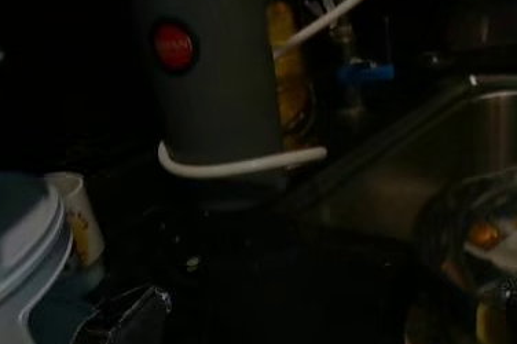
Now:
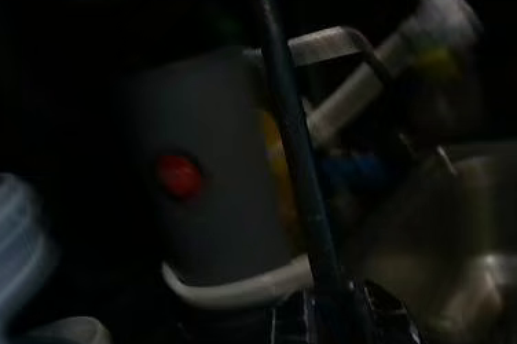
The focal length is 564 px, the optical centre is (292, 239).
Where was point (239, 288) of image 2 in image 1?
[224, 170]
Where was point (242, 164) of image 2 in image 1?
[240, 44]
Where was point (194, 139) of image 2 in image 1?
[193, 12]
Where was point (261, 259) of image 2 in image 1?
[249, 145]
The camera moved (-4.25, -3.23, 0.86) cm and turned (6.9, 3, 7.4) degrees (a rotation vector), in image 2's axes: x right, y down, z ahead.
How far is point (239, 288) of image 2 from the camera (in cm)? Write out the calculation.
Same point in image 1: (224, 170)
Lens distortion: small
Corrected for the turn = (224, 170) rotated by (-6.9, -3, -7.4) degrees = (190, 249)
Parallax in x = 190 - 239 = -49 px
Pixels from centre = 190 - 292 = -102 px
Depth = (focal length · move right - pixels from centre · move ahead) / parallax = (564 · (-4.25) - (-102) · 0.86) / (-49) = (-2397 - (-87.72)) / (-49) = -2309.28 / (-49) = 47.1 cm
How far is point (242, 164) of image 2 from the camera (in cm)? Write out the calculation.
Same point in image 1: (240, 44)
Lens distortion: small
Corrected for the turn = (240, 44) rotated by (-6.9, -3, -7.4) degrees = (192, 126)
Parallax in x = 192 - 242 = -50 px
Pixels from centre = 192 - 292 = -100 px
Depth = (focal length · move right - pixels from centre · move ahead) / parallax = (564 · (-4.25) - (-100) · 0.86) / (-50) = (-2397 - (-86)) / (-50) = -2311 / (-50) = 46.2 cm
